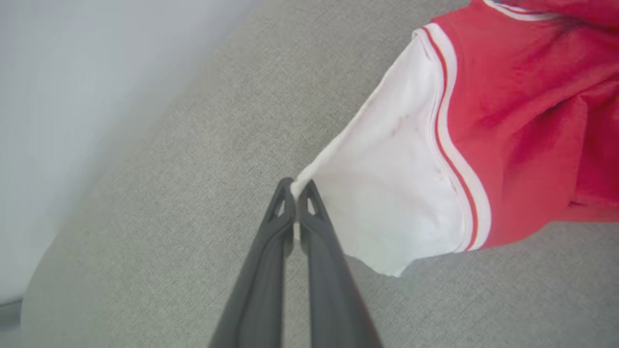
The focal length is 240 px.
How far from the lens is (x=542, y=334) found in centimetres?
16.4

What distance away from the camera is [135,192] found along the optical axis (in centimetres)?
26.6

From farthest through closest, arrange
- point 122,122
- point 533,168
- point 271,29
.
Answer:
point 122,122 > point 271,29 > point 533,168

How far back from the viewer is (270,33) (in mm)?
268

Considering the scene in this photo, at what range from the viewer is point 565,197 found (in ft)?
0.484

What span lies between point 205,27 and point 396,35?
0.323 meters

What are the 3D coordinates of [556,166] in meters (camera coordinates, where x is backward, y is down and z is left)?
(-0.151, 0.001, -0.165)

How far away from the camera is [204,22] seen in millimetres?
383

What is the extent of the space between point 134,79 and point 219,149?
0.828 ft

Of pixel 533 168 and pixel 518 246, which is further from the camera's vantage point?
pixel 518 246

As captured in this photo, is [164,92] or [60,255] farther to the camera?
[164,92]

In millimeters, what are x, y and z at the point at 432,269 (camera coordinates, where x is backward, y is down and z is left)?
(-181, 81, -95)

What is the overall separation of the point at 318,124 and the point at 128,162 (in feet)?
0.788

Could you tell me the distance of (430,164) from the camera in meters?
0.153

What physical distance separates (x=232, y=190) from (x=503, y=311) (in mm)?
245

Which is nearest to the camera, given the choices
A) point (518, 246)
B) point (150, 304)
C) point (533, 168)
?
point (533, 168)

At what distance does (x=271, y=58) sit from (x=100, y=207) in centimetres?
27.3

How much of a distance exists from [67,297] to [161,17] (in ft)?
1.274

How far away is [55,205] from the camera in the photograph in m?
0.409

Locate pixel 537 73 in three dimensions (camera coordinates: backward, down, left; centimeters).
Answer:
(-15.3, -6.2, -15.4)

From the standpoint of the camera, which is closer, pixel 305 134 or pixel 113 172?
pixel 305 134

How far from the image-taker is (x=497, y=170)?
0.494 ft

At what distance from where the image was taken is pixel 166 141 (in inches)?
10.68
